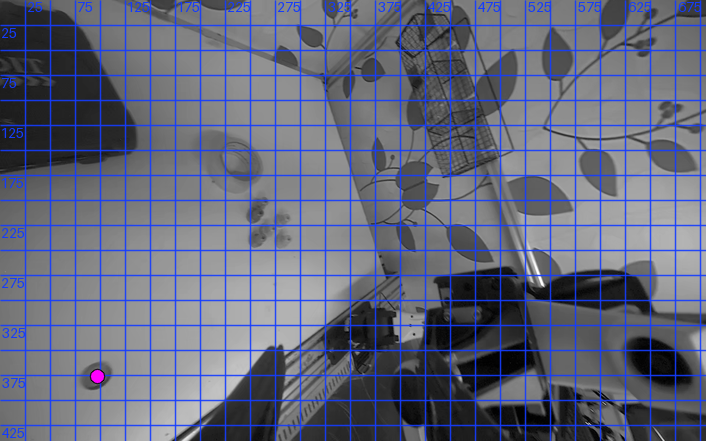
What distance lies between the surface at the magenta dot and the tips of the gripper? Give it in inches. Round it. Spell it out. sixteen inches
